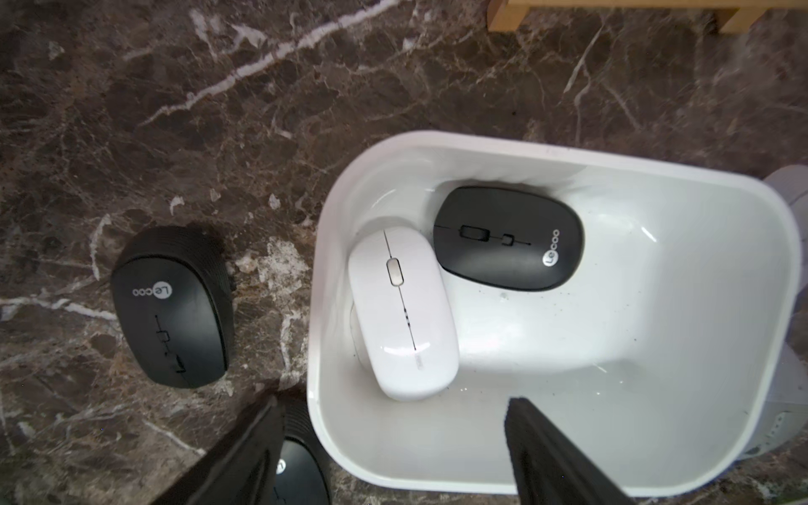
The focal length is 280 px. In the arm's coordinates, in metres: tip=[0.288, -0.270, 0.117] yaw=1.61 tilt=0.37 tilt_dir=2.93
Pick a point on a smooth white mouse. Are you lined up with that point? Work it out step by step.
Smooth white mouse: at (394, 269)
Where the gripper would land: (383, 329)
Offset right in the picture ≈ 0.007 m
Offset up in the picture ≈ 0.032 m
Picture right, in the arm's axes = (cos(yaw), sin(yaw)) = (cos(1.61), sin(1.61)) = (-0.039, 0.999)
Picture up, in the arm's axes = (-sin(yaw), cos(yaw)) = (-0.999, -0.039)
Move = offset right × picture right + offset up × picture up = 0.007 × (-0.039, 0.999) + 0.032 × (-0.999, -0.039) = (-0.032, 0.006) m
New position = tip + move = (0.288, -0.270) + (-0.032, 0.006) = (0.256, -0.264) m
Length of the move = √((-0.032)² + 0.006²) = 0.033 m
Lined up (within 0.02 m)? 0.033 ≥ 0.02, so no
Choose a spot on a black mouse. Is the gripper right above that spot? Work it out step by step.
Black mouse: at (169, 283)
Where the gripper would land: (383, 329)
Offset right in the picture ≈ -0.119 m
Offset up in the picture ≈ 0.027 m
Picture right, in the arm's axes = (cos(yaw), sin(yaw)) = (cos(1.61), sin(1.61)) = (-0.039, 0.999)
Picture up, in the arm's axes = (-sin(yaw), cos(yaw)) = (-0.999, -0.039)
Move = offset right × picture right + offset up × picture up = -0.119 × (-0.039, 0.999) + 0.027 × (-0.999, -0.039) = (-0.022, -0.120) m
New position = tip + move = (0.288, -0.270) + (-0.022, -0.120) = (0.266, -0.390) m
Length of the move = √((-0.022)² + (-0.120)²) = 0.122 m
Lined up (within 0.02 m)? 0.122 ≥ 0.02, so no
